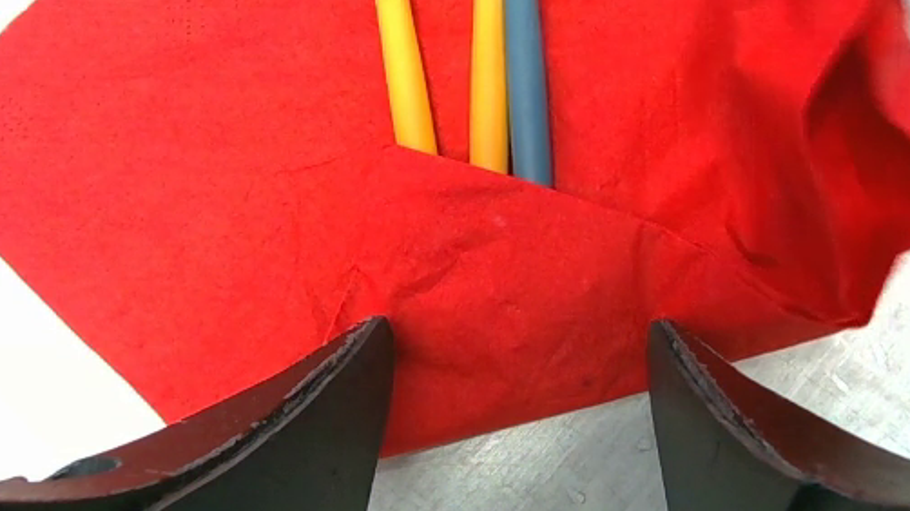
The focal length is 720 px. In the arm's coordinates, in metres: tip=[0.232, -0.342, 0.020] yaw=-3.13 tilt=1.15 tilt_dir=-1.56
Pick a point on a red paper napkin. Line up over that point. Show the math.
Red paper napkin: pixel (189, 174)
Spot straight below the gripper: (521, 332)
Gap right in the image ≈ -0.077 m
Gap up in the image ≈ 0.036 m
Image right, in the arm's axes = (cos(yaw), sin(yaw)) = (cos(-3.13), sin(-3.13)) = (-1.000, -0.012)
Image up, in the arm's axes = (-sin(yaw), cos(yaw)) = (0.012, -1.000)
Move = gap right × image right + gap up × image up = -0.077 × (-1.000, -0.012) + 0.036 × (0.012, -1.000) = (0.077, -0.035) m
New position = tip + move = (0.232, -0.342) + (0.077, -0.035) = (0.309, -0.377) m
Distance to move = √(0.077² + (-0.035)²) = 0.085 m
Lined up before moving (within 0.02 m)? 0.085 ≥ 0.02, so no
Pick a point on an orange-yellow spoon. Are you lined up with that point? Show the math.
Orange-yellow spoon: pixel (486, 60)
Spot straight below the gripper: (521, 332)
Gap right in the image ≈ -0.009 m
Gap up in the image ≈ 0.061 m
Image right, in the arm's axes = (cos(yaw), sin(yaw)) = (cos(-3.13), sin(-3.13)) = (-1.000, -0.012)
Image up, in the arm's axes = (-sin(yaw), cos(yaw)) = (0.012, -1.000)
Move = gap right × image right + gap up × image up = -0.009 × (-1.000, -0.012) + 0.061 × (0.012, -1.000) = (0.010, -0.061) m
New position = tip + move = (0.232, -0.342) + (0.010, -0.061) = (0.242, -0.403) m
Distance to move = √(0.010² + (-0.061)²) = 0.062 m
Lined up (within 0.02 m)? 0.062 ≥ 0.02, so no
